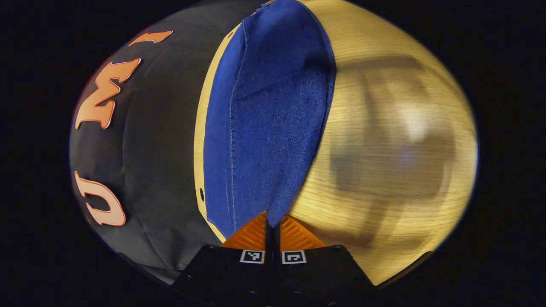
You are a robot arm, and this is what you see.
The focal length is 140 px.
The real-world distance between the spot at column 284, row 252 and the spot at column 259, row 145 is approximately 12.8cm.
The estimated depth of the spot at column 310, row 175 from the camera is 11.5cm.
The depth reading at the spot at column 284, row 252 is 6.6cm.
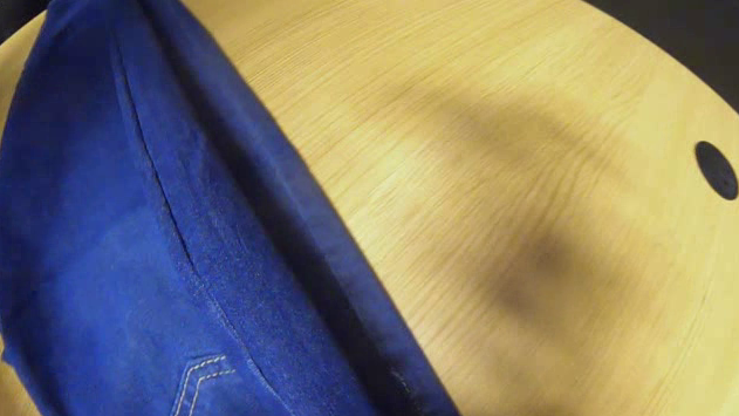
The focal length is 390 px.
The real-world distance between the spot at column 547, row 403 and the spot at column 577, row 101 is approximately 19.0cm.
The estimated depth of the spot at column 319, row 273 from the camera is 17.1cm.
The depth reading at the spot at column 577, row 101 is 19.1cm.
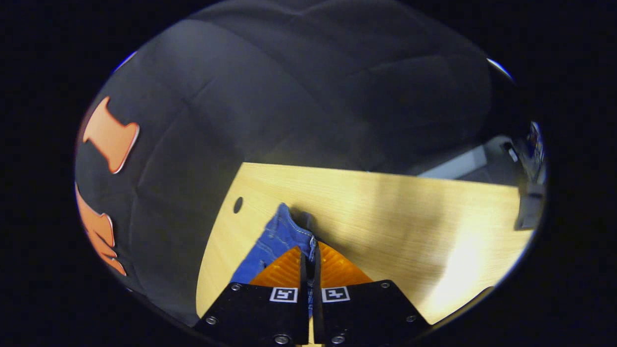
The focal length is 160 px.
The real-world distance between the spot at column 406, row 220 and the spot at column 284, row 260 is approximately 12.7cm.
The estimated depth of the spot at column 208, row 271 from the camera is 35.7cm.
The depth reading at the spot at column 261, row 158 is 58.2cm.
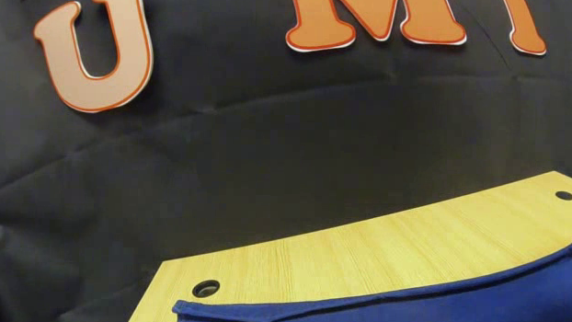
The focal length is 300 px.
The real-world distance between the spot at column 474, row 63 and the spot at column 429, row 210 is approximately 39.9cm.
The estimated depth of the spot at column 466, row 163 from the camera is 60.8cm.
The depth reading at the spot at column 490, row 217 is 52.5cm.
